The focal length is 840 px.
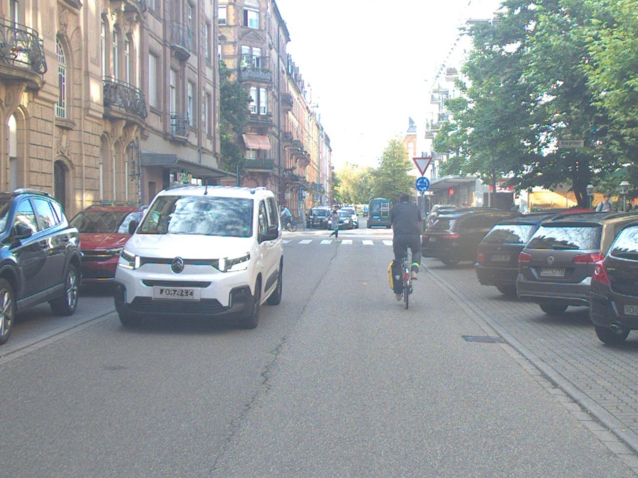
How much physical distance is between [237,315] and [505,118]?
75.8ft

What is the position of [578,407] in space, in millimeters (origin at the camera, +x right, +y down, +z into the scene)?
(2152, 1335, 6865)

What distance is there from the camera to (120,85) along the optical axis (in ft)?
92.7

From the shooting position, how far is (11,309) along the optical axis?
31.8 ft

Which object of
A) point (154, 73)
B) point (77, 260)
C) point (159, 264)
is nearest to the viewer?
point (159, 264)

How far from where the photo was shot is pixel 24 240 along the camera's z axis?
33.0 feet

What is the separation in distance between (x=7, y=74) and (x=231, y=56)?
50645mm

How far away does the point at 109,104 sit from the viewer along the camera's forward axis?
84.1 feet

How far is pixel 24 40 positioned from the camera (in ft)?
66.0

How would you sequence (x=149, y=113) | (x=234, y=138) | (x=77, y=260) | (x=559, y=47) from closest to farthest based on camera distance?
(x=77, y=260)
(x=559, y=47)
(x=149, y=113)
(x=234, y=138)

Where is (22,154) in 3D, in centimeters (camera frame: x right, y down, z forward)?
(-695, -191, 2024)

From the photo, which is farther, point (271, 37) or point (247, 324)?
point (271, 37)

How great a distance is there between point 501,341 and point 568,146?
23.4 meters

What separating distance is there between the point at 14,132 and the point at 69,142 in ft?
10.9

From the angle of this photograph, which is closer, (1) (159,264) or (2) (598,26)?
(1) (159,264)

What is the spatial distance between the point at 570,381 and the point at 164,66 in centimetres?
2834

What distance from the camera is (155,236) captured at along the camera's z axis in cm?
1138

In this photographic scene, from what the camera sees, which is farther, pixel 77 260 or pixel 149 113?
pixel 149 113

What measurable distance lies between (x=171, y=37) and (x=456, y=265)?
17117mm

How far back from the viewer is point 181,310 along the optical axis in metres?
10.5

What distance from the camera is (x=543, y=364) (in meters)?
8.78

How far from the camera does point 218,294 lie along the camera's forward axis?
10.4 m

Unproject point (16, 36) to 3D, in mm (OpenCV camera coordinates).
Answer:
(-6689, -4294, 19013)
